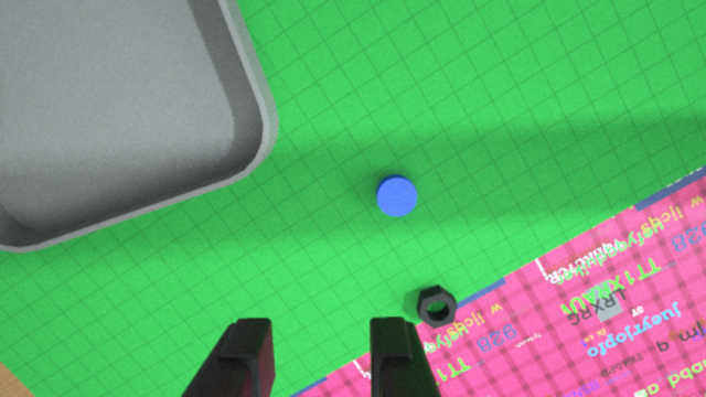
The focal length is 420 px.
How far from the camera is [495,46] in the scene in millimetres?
271

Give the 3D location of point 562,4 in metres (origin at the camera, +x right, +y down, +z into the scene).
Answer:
(0.131, -0.121, 0.265)

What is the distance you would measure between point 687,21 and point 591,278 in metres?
0.18

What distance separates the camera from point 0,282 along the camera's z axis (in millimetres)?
313

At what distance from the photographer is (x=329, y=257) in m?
0.31

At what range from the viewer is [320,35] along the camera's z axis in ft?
0.88

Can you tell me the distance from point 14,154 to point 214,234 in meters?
0.14

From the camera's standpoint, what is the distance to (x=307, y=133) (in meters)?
0.28

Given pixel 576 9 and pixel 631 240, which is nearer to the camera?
pixel 576 9

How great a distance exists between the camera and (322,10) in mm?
265

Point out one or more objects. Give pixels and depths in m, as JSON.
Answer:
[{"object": "cap", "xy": [396, 195], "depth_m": 0.283}, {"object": "nut", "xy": [440, 314], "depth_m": 0.314}]

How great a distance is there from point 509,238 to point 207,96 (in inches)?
9.04

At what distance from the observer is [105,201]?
11.58 inches

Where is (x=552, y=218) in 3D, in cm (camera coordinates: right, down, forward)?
(14.1, 1.4, 30.1)

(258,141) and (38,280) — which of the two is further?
(38,280)

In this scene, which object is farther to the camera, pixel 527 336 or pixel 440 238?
pixel 527 336

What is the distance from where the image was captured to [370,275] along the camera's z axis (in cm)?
31.2

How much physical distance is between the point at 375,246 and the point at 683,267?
22.8cm
